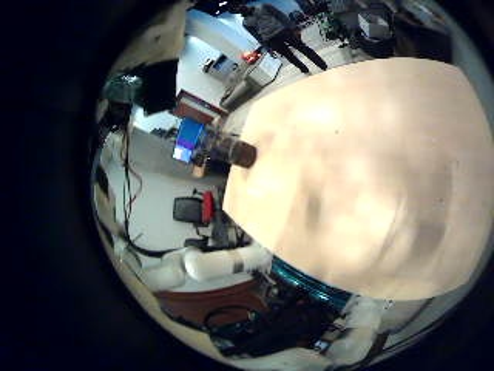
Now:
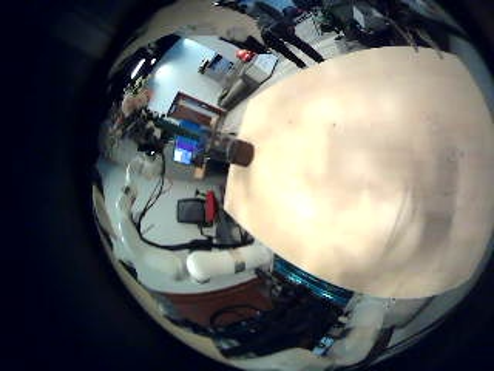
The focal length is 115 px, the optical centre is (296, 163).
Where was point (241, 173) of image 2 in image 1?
[243, 175]
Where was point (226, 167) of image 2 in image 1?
[227, 168]
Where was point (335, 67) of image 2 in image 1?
[338, 76]
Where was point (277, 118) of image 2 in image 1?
[280, 122]
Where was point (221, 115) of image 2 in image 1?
[223, 115]
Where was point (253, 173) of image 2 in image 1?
[255, 175]
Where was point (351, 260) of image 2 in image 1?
[348, 262]
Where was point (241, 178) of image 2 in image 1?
[242, 179]
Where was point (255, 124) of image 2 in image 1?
[258, 127]
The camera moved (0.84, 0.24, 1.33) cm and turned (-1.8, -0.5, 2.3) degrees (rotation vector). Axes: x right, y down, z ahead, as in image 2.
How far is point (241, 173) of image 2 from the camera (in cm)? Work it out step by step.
In image 1: (243, 175)
Lens distortion: small
Without the rotation = (243, 175) rotated by (1.8, 0.5, -2.3) degrees = (245, 173)
Parallax in x = 245 - 241 = 4 px, too small to triangulate
Depth: about 56.1 cm
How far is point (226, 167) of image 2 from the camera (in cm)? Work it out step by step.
In image 1: (227, 168)
Lens distortion: too large to triangulate
Depth: about 199.9 cm
